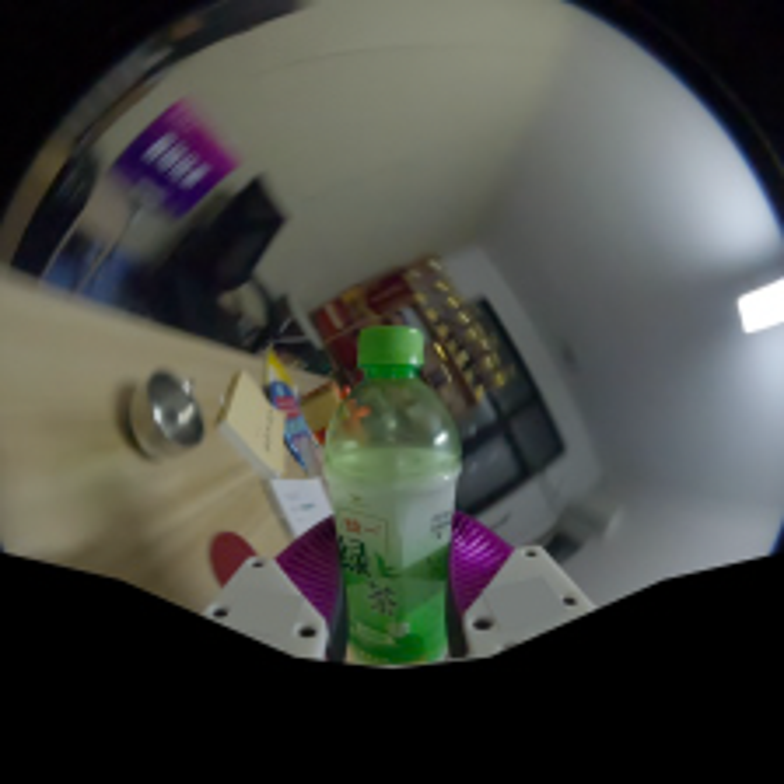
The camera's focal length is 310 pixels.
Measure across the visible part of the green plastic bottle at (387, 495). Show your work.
Physical size ≈ 4.4 cm
Edge pixels: (330, 495), (453, 495)
Apparent size = 453 - 330 = 123 px
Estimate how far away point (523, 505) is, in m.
3.55
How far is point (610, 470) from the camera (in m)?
3.21
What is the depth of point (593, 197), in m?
1.53
